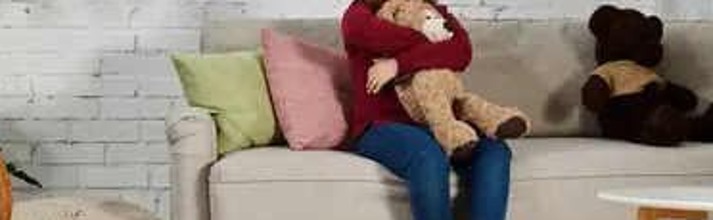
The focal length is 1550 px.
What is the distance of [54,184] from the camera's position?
17.0 ft

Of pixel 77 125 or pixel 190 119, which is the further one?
pixel 77 125

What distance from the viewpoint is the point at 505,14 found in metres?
5.39

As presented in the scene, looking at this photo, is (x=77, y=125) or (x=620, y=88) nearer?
(x=620, y=88)

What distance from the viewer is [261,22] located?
14.2 feet

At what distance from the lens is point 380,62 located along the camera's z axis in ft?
12.8

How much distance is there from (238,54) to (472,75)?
672mm

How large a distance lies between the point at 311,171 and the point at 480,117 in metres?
0.45

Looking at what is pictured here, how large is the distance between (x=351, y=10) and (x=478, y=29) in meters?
0.61

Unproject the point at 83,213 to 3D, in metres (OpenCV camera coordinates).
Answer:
(-0.72, 0.27, 4.09)

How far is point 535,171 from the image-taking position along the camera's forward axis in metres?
3.85

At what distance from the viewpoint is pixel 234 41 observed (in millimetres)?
4306

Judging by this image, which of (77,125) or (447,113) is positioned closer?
(447,113)

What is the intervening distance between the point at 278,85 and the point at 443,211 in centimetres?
67

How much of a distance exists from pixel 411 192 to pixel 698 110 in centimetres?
114

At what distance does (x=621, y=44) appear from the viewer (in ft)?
13.8

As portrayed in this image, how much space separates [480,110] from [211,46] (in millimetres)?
855

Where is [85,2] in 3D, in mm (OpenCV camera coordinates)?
(-906, -358, 5184)

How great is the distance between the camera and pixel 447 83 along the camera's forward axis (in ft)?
12.7

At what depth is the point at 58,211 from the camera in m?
4.09

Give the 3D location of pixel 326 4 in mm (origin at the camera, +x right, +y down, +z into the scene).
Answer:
(-101, -358, 5282)
